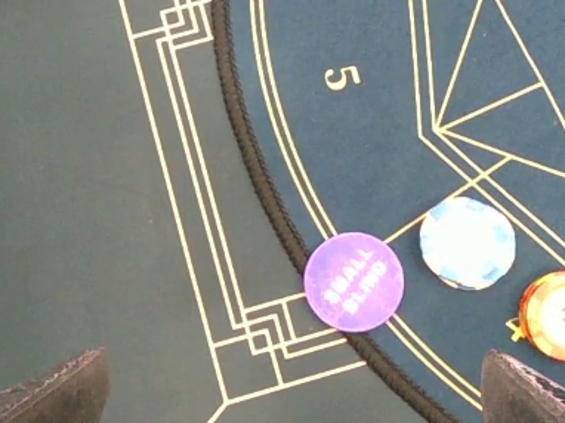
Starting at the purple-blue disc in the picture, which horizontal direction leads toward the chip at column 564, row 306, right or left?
Right
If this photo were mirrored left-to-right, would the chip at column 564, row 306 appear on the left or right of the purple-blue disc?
Left
